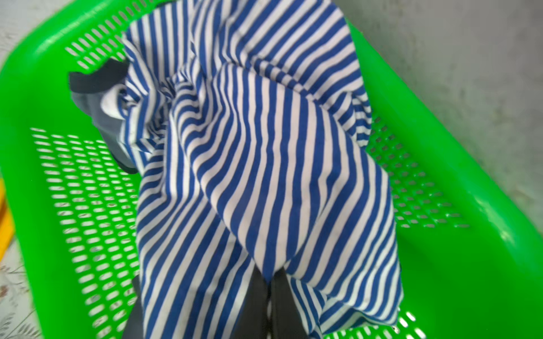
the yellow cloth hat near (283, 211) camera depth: Not in this picture.
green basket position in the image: (470, 211)
